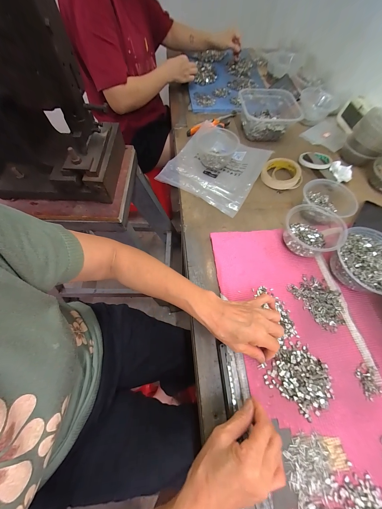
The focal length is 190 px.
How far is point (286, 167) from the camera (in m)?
0.52
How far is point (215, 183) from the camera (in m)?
0.51
